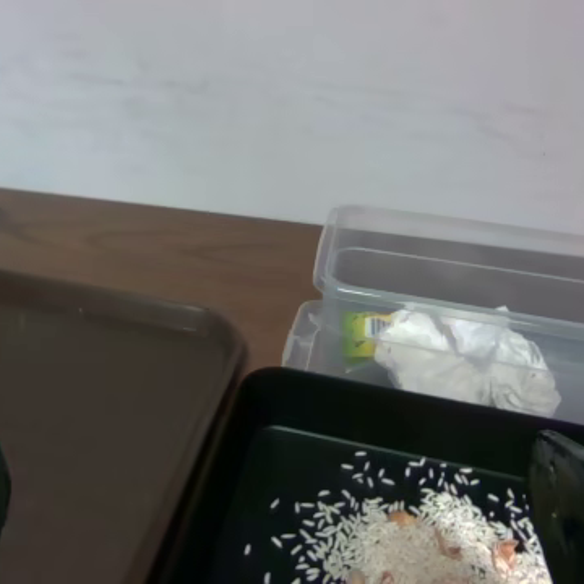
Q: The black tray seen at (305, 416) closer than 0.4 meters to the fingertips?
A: yep
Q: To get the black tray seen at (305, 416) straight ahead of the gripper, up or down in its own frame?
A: down
